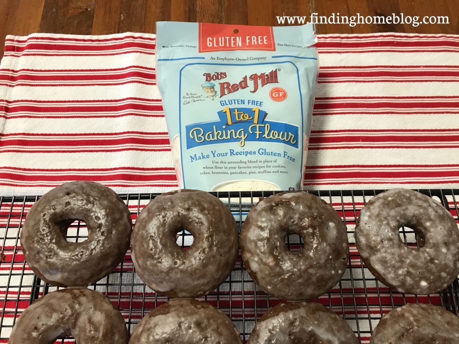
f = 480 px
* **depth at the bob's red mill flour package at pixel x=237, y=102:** 18 in
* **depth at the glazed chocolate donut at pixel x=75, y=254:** 14 in
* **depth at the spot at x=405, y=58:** 22 in
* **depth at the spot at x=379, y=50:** 22 in
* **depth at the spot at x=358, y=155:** 20 in
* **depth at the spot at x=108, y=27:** 23 in
